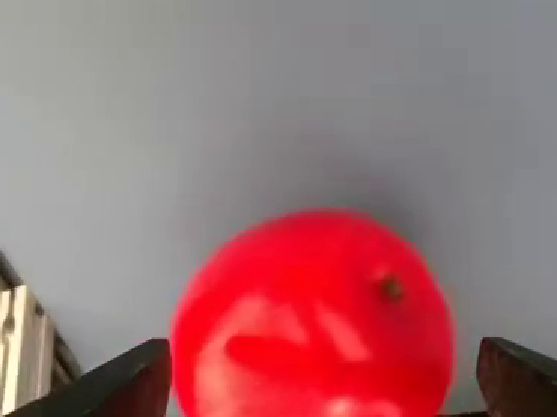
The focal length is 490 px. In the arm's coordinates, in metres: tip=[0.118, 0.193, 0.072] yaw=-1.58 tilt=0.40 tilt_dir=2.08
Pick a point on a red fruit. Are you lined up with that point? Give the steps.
Red fruit: pixel (312, 330)
Going straight down, the gripper lands at: (339, 316)
Offset right in the picture ≈ -0.006 m
Offset up in the picture ≈ -0.004 m
Picture right, in the arm's axes = (cos(yaw), sin(yaw)) = (cos(-1.58), sin(-1.58)) = (-0.009, -1.000)
Picture up, in the arm's axes = (-sin(yaw), cos(yaw)) = (1.000, -0.009)
Move = offset right * picture right + offset up * picture up = -0.006 * (-0.009, -1.000) + (-0.004) * (1.000, -0.009) = (-0.004, 0.006) m
New position = tip + move = (0.118, 0.193) + (-0.004, 0.006) = (0.114, 0.199) m
Distance to move = sqrt((-0.004)^2 + 0.006^2) = 0.007 m
Lined up (within 0.02 m)? 0.007 < 0.02, so yes
